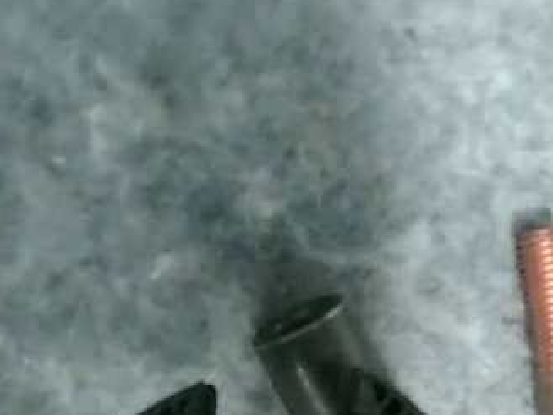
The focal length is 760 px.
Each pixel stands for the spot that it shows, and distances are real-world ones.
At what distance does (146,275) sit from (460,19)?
0.07 meters

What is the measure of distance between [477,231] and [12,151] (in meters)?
0.08

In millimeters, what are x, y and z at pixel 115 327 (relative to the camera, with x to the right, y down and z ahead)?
(-26, 20, 123)

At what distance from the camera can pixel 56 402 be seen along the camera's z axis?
121mm

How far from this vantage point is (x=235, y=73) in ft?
0.42

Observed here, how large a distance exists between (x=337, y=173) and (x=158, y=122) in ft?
0.10

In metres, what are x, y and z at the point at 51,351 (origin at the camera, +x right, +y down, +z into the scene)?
(-0.036, 0.023, 0.121)

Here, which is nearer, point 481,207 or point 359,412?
point 359,412

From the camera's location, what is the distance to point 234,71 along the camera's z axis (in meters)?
0.13

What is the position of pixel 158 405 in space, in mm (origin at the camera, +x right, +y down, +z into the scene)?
(-18, 30, 115)

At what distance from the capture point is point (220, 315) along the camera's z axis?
12.7 centimetres

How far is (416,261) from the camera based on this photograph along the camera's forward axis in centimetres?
13.4

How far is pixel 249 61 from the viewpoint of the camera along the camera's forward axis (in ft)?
0.42

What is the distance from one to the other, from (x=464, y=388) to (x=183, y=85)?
7.2 cm

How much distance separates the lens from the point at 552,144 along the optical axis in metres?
0.14

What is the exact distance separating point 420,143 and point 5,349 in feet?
0.25

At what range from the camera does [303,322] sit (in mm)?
121

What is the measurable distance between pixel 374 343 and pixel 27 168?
6.4 centimetres

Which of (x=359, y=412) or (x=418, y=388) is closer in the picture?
(x=359, y=412)

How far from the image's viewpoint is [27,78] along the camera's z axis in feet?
0.39
